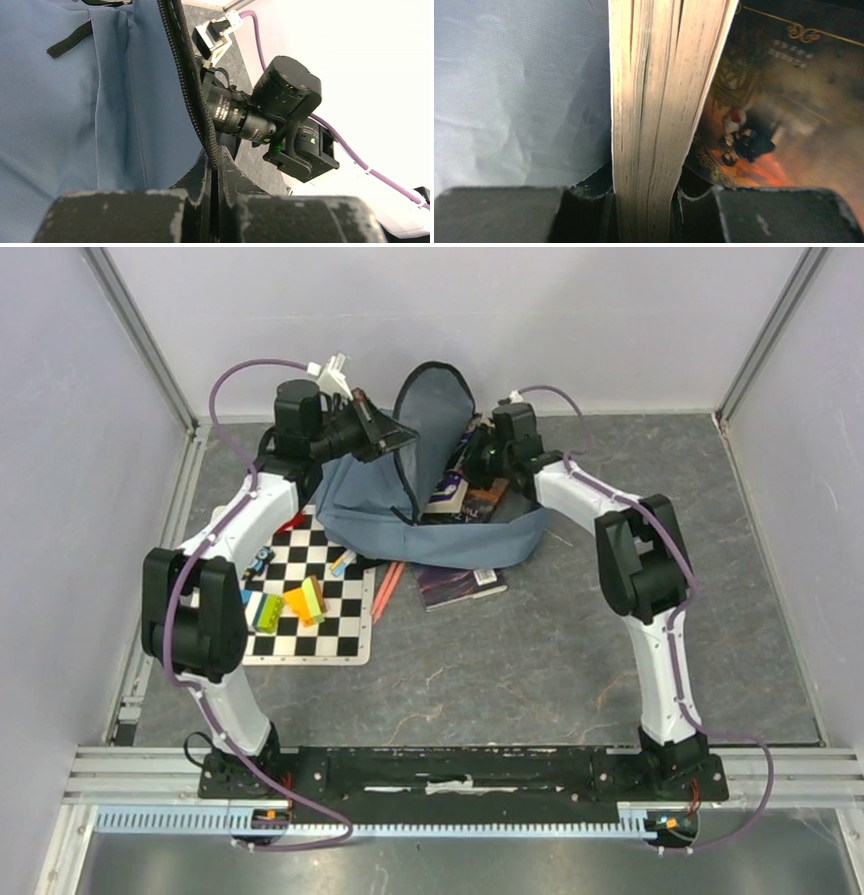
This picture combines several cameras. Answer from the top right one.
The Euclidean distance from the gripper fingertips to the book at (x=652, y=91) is 9.1 cm.
